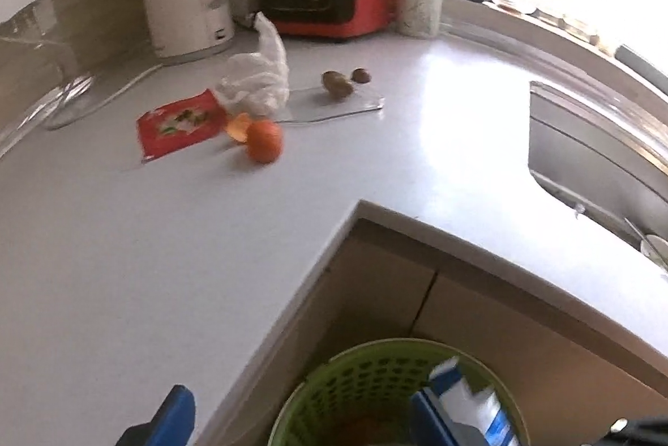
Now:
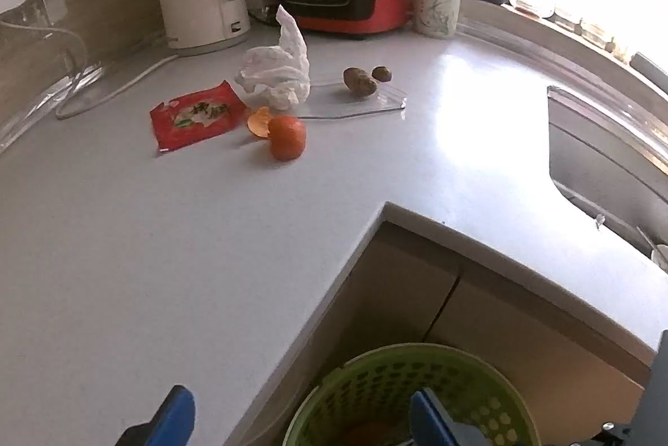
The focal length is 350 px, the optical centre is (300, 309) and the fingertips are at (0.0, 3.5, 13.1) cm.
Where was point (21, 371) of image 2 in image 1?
[16, 375]
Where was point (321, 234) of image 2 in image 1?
[297, 233]
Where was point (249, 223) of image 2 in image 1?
[228, 225]
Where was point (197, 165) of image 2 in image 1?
[181, 171]
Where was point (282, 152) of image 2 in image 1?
[260, 156]
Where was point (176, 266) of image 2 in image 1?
[159, 269]
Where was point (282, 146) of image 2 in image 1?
[260, 150]
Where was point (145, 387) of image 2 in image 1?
[130, 387]
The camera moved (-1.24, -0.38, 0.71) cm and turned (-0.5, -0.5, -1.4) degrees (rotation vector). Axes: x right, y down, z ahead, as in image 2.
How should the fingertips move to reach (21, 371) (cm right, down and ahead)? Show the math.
Match in image 1: (16, 375)
Lens distortion: too large to triangulate
Estimated depth ≈ 18.1 cm
Right of the camera ≈ -19.3 cm
Down from the camera ≈ 4.3 cm
From the fingertips = (right, down, depth) − fingertips = (-19.3, 4.3, 18.1) − (0.0, 3.5, 13.1) = (-19.3, 0.8, 5.0) cm
If I closed now, would that point be between the fingertips? no
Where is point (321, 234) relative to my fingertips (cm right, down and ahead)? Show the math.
Match in image 1: (297, 233)
Lens distortion: small
Without the rotation = (297, 233) rotated by (0.5, 0.5, 1.4) degrees = (302, 230)
Parallax in x = 302 − 321 = -19 px
Pixels from centre = 302 − 300 = 2 px
Depth = (focal length × move right − pixels from centre × move ahead) ÷ parallax = (350 × (-1.24) − 2 × 0.71) ÷ (-19) = (-434 − 1.42) ÷ (-19) = -435.42 ÷ (-19) = 22.9 cm
Right of the camera = (x − centre x) × depth ÷ focal length = (321 − 300) × 22.9 ÷ 350 = 1.4 cm
Down from the camera = (y − centre y) × depth ÷ focal length = (234 − 309) × 22.9 ÷ 350 = -4.9 cm
From the fingertips = (right, down, depth) − fingertips = (1.4, -4.9, 22.9) − (0.0, 3.5, 13.1) = (1.4, -8.4, 9.8) cm
If I closed now, would that point be between the fingertips? no
